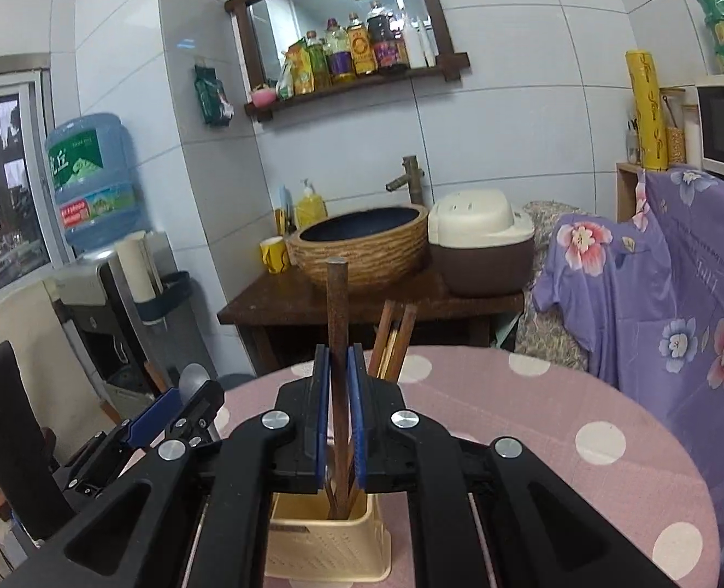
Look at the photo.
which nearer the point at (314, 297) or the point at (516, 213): the point at (516, 213)
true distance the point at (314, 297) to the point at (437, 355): 40.9 cm
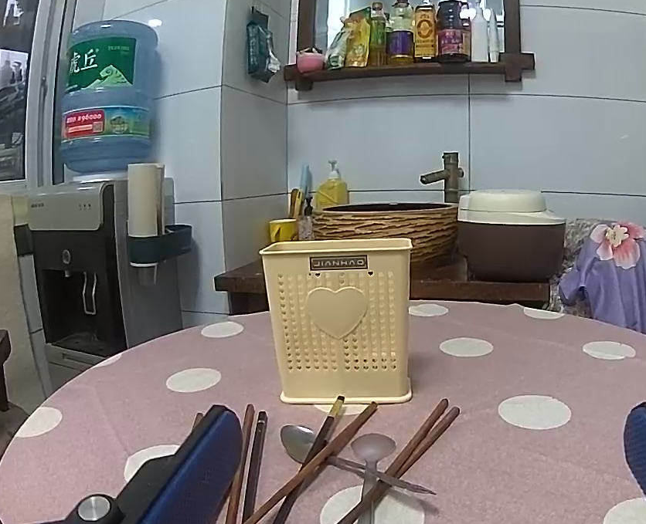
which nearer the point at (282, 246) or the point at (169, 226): the point at (282, 246)
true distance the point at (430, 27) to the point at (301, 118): 50.7 cm
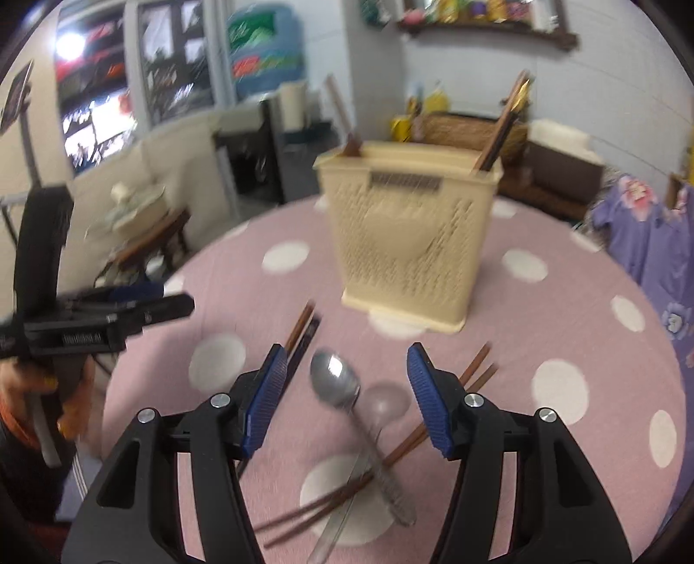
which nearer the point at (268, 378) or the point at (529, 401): the point at (268, 378)
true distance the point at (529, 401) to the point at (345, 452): 15.7 cm
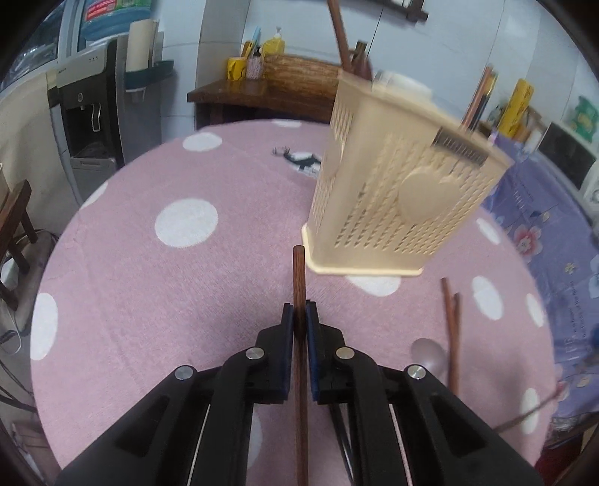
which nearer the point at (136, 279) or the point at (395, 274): the point at (136, 279)
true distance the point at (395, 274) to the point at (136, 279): 24.0 cm
